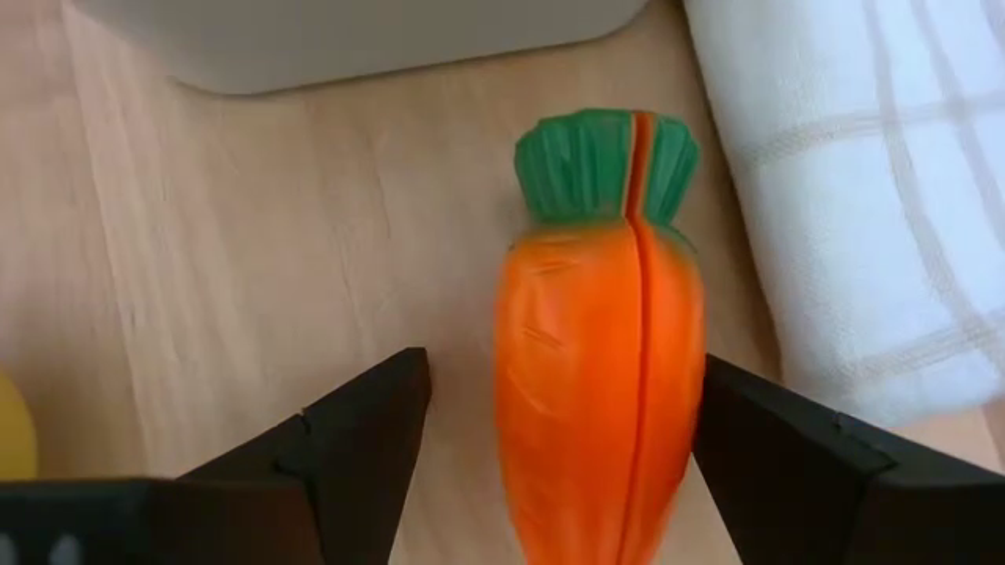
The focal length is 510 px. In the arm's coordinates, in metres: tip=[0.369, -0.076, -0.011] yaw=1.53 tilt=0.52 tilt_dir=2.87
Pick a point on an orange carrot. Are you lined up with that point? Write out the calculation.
Orange carrot: pixel (597, 377)
Where the gripper would land: (553, 376)
Gap right in the picture ≈ -0.002 m
Gap up in the picture ≈ 0.001 m
Picture right, in the arm's axes = (cos(yaw), sin(yaw)) = (cos(1.53), sin(1.53)) = (0.041, 0.999)
Picture up, in the arm's axes = (-sin(yaw), cos(yaw)) = (-0.999, 0.041)
Move = gap right × picture right + gap up × picture up = -0.002 × (0.041, 0.999) + 0.001 × (-0.999, 0.041) = (-0.001, -0.002) m
Goal = tip + move = (0.369, -0.076) + (-0.001, -0.002) = (0.368, -0.078) m
Length of the move = √((-0.001)² + (-0.002)²) = 0.002 m
Lined up (within 0.02 m)? 0.002 < 0.02, so yes
